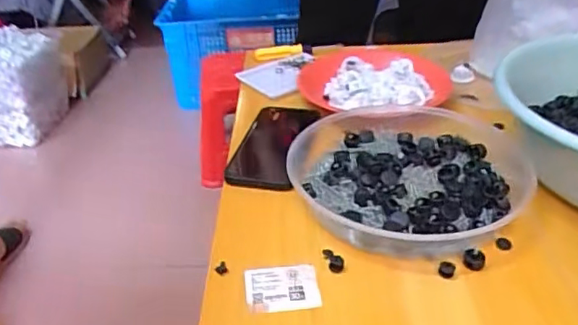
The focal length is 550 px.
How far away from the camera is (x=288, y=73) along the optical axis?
0.81 meters

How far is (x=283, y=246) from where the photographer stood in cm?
63.3

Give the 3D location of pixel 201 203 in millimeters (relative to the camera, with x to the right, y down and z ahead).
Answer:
(-239, 112, 1497)

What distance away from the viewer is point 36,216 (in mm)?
1719

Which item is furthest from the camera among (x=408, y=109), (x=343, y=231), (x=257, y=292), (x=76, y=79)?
(x=76, y=79)

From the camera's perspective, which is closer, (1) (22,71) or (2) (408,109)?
(2) (408,109)

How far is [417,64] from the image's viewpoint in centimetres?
81.5

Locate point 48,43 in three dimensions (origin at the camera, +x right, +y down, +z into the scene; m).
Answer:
(-0.662, -0.329, 1.496)

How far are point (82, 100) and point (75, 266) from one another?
53.7 cm

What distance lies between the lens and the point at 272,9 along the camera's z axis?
166.7 centimetres

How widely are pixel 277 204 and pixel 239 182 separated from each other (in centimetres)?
4.8

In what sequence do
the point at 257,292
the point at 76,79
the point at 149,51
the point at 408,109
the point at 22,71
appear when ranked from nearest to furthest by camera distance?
the point at 257,292, the point at 408,109, the point at 22,71, the point at 76,79, the point at 149,51

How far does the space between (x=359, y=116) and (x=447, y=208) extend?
176 mm

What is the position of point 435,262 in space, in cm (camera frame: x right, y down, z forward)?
(12.3, 8.3, 46.5)

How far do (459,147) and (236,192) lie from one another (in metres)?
0.25

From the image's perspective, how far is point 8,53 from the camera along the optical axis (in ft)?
4.70

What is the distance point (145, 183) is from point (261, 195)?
1146mm

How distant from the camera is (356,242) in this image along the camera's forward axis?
19.65 inches

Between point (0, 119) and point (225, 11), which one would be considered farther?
point (225, 11)

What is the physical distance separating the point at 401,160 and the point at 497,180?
0.313 feet

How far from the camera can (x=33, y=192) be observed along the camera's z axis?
5.599ft

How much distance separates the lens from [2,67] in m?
1.43

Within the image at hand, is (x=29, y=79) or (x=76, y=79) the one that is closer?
(x=29, y=79)
